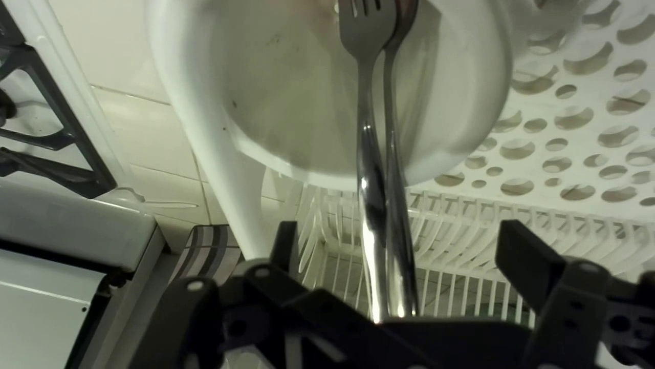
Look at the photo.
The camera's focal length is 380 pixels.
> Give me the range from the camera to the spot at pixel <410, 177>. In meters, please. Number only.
0.171
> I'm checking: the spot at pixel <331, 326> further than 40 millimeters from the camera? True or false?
true
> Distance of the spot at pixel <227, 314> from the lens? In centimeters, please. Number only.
11.1
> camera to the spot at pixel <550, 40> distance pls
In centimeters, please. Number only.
21.2
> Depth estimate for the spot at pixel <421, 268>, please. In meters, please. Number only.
0.444
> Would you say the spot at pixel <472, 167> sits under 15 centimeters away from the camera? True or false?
false
